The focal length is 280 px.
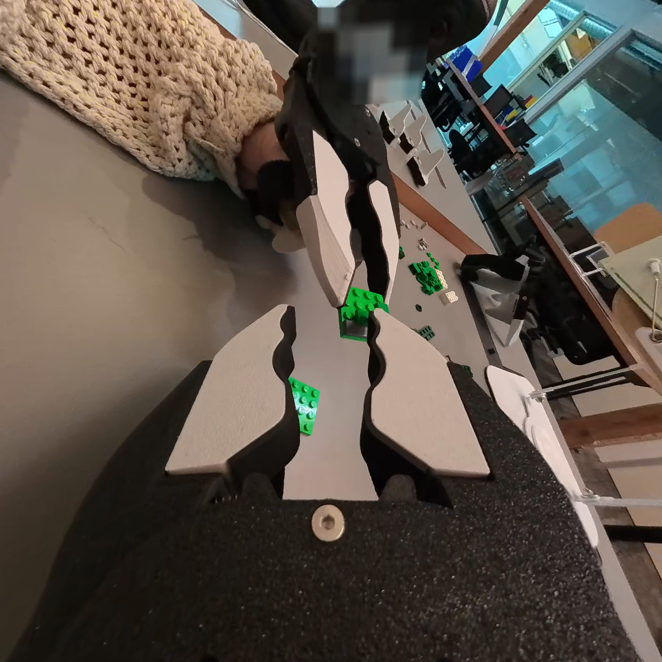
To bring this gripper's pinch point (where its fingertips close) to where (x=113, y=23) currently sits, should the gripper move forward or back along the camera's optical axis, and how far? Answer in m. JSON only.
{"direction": "forward", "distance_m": 0.035}

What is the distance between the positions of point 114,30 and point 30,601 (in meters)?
0.301

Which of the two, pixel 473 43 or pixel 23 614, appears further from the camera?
pixel 473 43

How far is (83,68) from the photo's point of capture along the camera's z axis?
0.176 meters

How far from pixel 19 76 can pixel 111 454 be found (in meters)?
0.228

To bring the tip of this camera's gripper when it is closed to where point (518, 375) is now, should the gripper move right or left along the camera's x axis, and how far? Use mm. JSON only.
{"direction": "right", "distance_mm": 308}

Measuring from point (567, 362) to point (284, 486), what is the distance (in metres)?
4.118

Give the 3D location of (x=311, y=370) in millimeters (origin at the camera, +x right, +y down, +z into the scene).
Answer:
(-15, 30, 210)

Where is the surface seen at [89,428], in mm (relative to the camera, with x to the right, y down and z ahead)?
(-106, 43, 122)

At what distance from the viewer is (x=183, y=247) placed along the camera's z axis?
0.190 metres

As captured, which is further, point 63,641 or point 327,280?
point 327,280

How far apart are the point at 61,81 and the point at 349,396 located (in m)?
0.281

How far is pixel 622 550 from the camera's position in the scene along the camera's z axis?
81.92 inches

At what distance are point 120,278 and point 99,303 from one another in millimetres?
20

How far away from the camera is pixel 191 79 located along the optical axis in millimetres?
168

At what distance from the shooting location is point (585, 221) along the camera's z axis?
141.81 inches

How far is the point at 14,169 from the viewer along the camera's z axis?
0.148 m

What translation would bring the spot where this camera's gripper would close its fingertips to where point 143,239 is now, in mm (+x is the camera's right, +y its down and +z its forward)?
(-119, -48, 32)

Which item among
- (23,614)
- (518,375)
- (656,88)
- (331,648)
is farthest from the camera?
(656,88)

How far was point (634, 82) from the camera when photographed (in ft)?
11.601

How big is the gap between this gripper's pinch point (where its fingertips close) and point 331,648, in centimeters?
11.8

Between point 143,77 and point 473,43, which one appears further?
point 473,43

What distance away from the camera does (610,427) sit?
1798 millimetres

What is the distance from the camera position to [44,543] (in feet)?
0.331

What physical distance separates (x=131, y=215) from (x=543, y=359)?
3834mm

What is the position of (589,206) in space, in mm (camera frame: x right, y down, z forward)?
(3358, -1615, 3609)

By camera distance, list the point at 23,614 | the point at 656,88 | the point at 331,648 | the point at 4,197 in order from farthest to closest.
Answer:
the point at 656,88, the point at 4,197, the point at 23,614, the point at 331,648
